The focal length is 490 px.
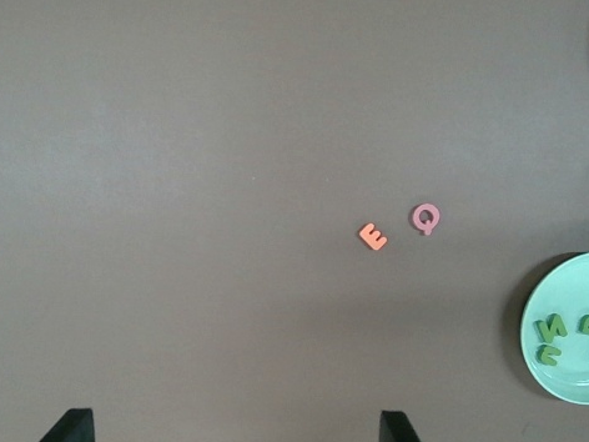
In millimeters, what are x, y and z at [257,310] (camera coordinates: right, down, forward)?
(-47, 113, 605)

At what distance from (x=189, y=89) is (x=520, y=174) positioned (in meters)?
0.424

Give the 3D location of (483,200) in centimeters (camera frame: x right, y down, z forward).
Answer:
(23.7, -2.5, 62.3)

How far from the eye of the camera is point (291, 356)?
612 mm

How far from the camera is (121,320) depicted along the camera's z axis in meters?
0.591

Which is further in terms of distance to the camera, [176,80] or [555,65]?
[555,65]

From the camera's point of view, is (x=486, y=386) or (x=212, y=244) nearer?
(x=212, y=244)

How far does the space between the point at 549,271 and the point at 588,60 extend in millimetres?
264

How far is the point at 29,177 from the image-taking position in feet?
1.877

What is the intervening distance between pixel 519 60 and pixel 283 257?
37.6cm

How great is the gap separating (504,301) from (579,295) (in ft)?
0.316

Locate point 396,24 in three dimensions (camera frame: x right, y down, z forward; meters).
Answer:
(0.121, -0.235, 0.603)

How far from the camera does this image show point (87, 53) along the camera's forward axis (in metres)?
0.572

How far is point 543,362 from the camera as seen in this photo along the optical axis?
0.630 metres

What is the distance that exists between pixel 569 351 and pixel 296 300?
1.201 feet

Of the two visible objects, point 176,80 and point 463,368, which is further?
point 463,368

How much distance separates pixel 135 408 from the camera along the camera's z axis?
598 mm

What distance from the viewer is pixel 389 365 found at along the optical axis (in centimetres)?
62.4

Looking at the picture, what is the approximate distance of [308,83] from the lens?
1.958 feet

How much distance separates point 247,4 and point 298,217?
0.852 feet

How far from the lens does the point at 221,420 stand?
60.9 cm
